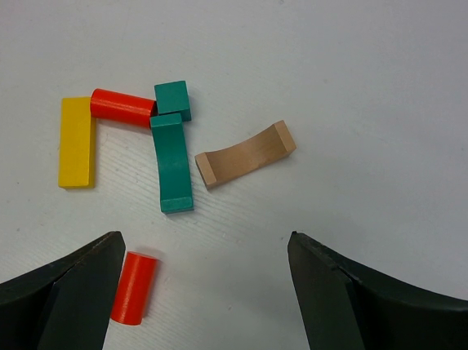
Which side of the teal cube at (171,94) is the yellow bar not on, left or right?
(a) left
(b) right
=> b
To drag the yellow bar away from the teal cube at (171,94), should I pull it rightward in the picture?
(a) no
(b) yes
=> a
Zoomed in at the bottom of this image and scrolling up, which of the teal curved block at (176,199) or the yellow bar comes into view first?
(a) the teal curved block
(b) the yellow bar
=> a
